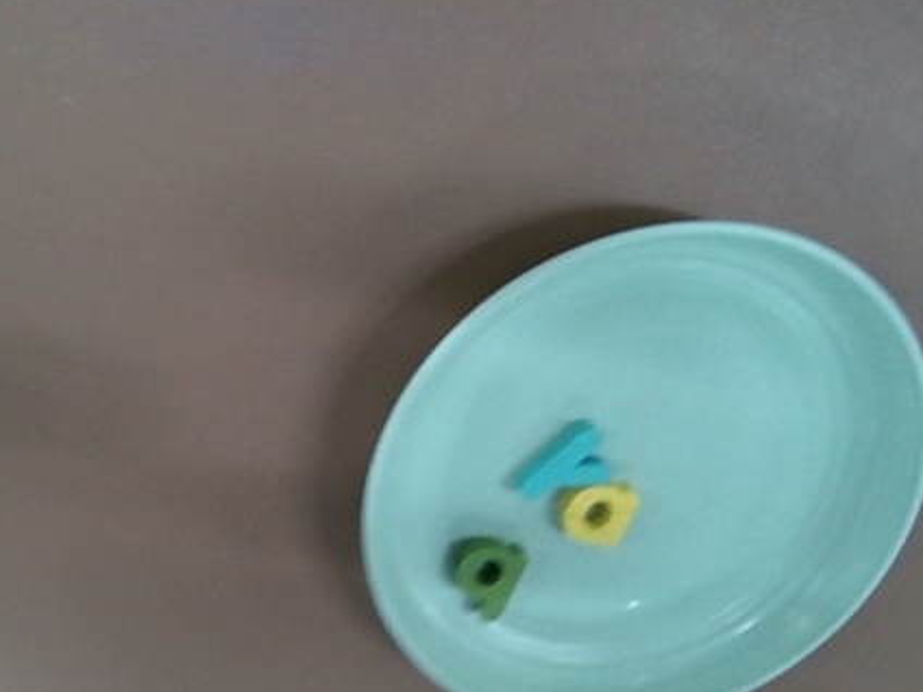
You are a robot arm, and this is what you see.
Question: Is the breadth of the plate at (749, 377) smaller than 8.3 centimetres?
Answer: No

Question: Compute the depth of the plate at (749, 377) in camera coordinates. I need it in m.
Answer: 0.293

